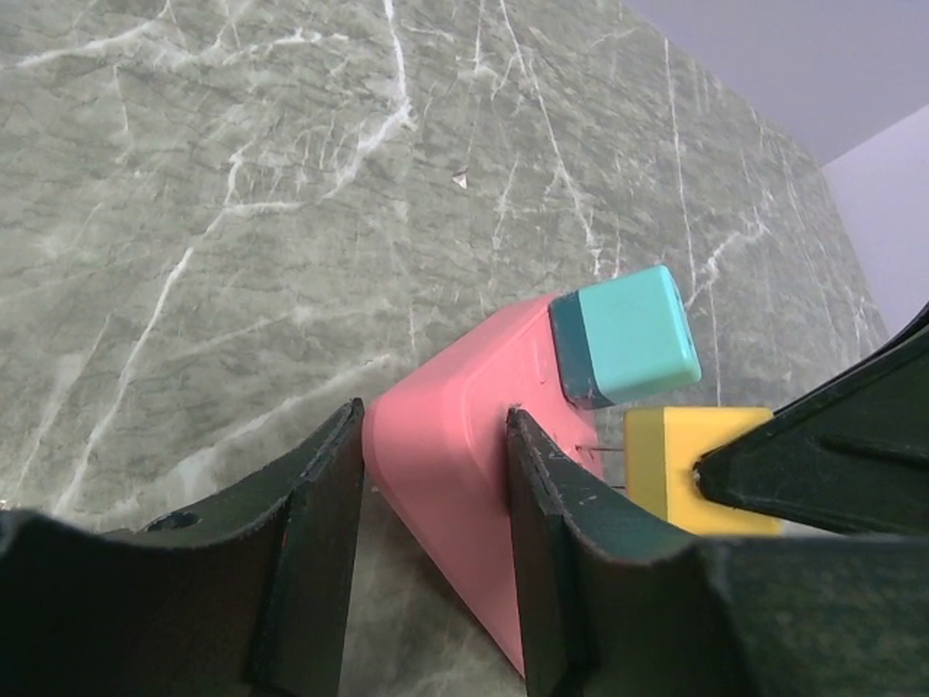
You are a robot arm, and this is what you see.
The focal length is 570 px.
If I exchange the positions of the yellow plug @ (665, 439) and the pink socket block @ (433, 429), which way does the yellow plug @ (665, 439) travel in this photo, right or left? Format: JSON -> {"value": "left"}
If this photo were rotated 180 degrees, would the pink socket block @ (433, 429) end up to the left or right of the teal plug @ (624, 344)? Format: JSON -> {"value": "right"}
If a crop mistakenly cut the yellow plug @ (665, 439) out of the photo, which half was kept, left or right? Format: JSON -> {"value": "left"}
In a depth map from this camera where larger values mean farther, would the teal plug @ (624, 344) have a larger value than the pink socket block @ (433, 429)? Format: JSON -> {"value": "yes"}
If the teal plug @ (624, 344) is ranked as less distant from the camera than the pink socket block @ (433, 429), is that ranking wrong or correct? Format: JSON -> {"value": "wrong"}
